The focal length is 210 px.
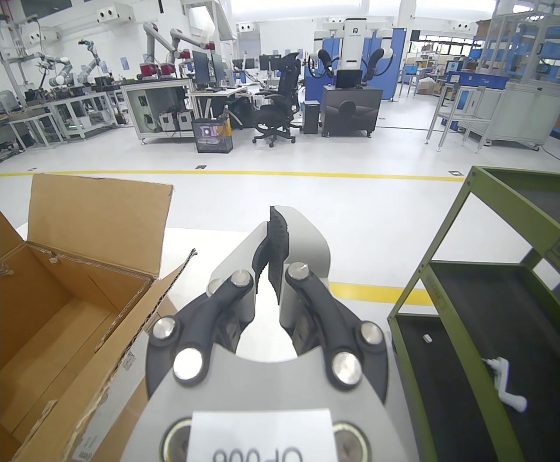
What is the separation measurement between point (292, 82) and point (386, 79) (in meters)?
3.459

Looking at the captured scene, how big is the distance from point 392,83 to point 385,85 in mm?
186

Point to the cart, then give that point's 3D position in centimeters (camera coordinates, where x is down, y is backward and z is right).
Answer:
[481, 306], at (23.5, -55.2, 61.0)

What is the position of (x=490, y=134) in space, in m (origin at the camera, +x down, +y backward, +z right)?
(-1.310, -2.721, 3.183)

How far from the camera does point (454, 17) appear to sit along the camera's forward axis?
4.354 m

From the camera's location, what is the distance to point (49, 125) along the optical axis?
368.3 centimetres

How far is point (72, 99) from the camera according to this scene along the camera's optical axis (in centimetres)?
358.1

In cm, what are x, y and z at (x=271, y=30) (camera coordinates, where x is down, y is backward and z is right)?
(-469.2, -478.1, 2.0)

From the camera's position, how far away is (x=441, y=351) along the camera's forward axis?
0.749m

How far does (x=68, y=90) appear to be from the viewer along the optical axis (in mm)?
3648

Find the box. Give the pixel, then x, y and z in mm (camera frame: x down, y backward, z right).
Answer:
(87, 218), at (-9, -276, -248)

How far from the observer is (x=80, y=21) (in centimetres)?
428.3

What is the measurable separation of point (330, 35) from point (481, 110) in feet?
8.153

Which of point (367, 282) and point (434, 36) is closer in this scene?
point (367, 282)

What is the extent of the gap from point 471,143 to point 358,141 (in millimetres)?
1763

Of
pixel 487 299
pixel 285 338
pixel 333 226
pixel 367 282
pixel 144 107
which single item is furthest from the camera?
pixel 144 107

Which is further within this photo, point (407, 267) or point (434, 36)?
point (434, 36)

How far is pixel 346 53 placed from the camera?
290.9cm

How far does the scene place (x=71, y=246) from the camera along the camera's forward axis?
10.97 inches
